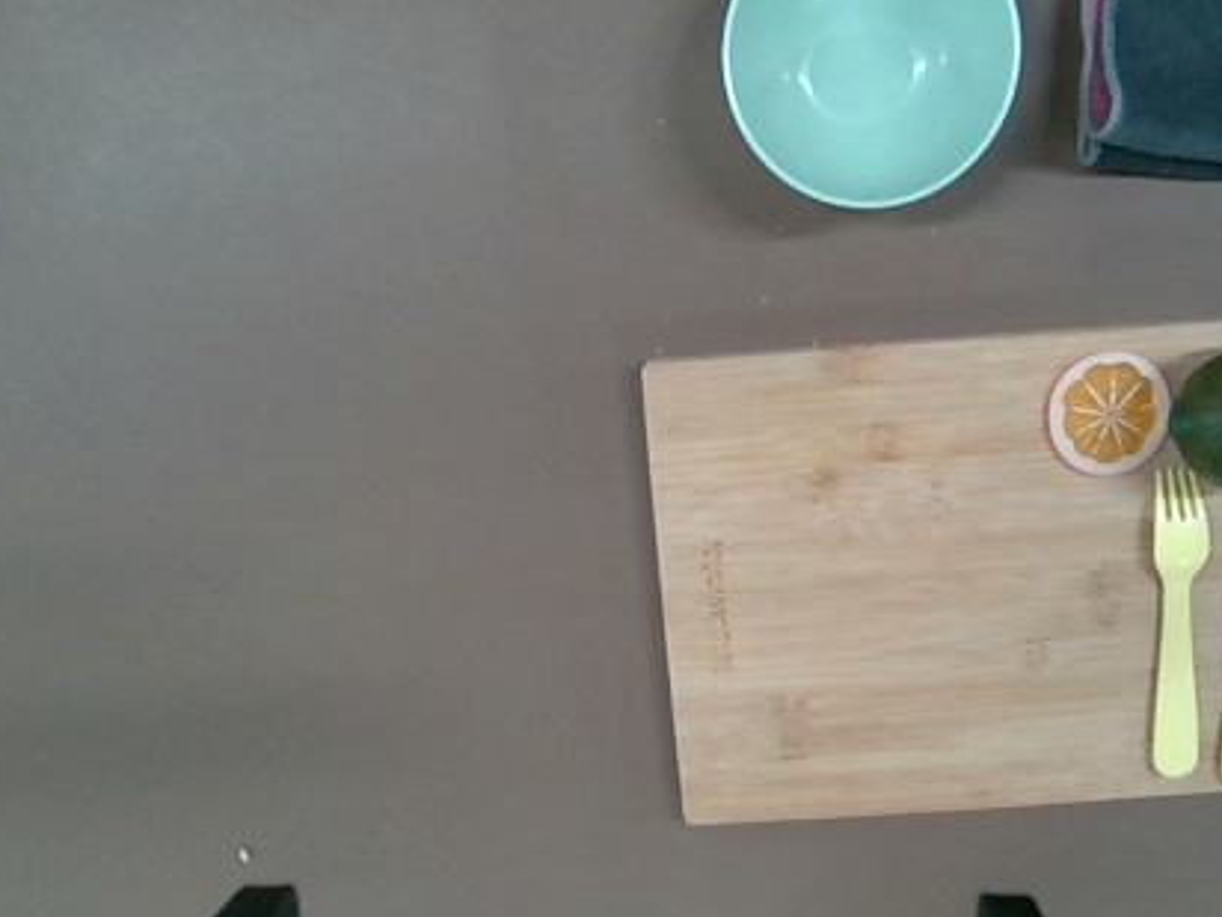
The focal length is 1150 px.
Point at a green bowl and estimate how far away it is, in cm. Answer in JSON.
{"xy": [873, 25], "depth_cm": 49.1}
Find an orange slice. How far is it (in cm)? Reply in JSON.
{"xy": [1110, 402], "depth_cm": 52.9}
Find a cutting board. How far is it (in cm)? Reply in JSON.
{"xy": [912, 609], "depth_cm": 56.0}
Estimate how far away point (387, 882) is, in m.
0.615
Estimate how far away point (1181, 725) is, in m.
0.569
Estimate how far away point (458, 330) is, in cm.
54.4
